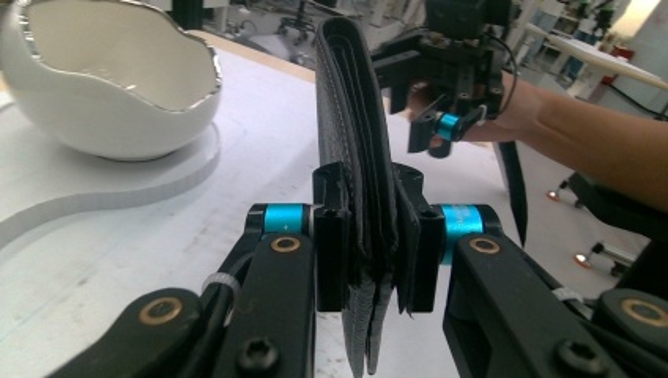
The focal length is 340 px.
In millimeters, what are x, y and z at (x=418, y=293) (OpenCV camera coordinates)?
(21, 26, 85)

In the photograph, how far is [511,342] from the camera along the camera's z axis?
52 mm

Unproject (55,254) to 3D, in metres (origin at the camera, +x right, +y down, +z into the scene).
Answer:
(-0.165, 0.039, 0.201)

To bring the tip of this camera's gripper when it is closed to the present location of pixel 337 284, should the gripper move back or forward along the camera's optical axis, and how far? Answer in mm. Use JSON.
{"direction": "back", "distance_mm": 25}

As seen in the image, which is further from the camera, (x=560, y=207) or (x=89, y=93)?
(x=560, y=207)

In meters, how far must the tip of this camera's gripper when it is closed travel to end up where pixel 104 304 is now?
0.163

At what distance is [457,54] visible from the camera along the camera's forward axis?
0.826 feet

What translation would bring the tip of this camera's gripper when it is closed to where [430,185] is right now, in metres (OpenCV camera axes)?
(0.101, -0.012, 0.277)

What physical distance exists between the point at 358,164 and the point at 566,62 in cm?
364.6

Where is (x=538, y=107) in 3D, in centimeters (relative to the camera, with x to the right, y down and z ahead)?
(20.0, -8.0, 33.3)

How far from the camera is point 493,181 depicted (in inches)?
17.50

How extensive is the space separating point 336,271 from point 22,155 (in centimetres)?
26.8

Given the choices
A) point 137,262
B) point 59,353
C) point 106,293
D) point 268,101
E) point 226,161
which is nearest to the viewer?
point 59,353

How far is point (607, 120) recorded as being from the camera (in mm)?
331

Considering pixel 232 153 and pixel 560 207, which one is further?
pixel 560 207

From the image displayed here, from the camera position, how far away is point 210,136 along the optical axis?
1.057 ft

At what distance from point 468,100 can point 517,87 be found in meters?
0.121

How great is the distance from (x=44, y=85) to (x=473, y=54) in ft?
0.908

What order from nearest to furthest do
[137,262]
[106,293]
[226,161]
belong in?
1. [106,293]
2. [137,262]
3. [226,161]

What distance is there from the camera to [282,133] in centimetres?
39.0

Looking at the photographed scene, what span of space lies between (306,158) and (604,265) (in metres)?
1.842

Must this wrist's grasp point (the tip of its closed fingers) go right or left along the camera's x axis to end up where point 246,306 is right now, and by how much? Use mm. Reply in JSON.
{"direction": "left", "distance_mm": 24}

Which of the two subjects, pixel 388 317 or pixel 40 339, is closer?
pixel 40 339

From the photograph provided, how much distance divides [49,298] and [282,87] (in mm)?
387

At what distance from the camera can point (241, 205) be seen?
27.8 cm

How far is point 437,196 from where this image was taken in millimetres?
376

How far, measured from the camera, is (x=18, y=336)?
6.45 inches
